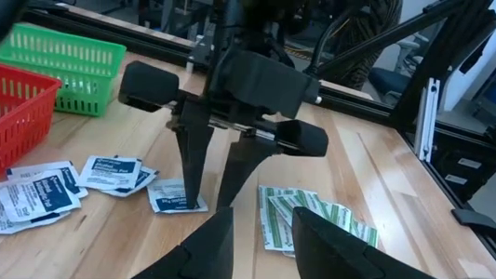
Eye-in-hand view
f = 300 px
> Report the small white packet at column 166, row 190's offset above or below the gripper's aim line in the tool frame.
Down 5.7 centimeters
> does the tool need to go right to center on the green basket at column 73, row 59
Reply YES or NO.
NO
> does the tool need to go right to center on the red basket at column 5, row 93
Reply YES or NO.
NO
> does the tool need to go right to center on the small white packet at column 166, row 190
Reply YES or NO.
NO
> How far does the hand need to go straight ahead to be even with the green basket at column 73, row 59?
About 31.7 centimeters
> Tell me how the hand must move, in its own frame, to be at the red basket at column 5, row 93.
Left 23.4 centimeters; up 2.7 centimeters; forward 19.7 centimeters
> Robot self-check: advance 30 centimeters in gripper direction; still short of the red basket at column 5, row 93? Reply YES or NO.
NO
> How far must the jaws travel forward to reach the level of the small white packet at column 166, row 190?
About 16.0 centimeters
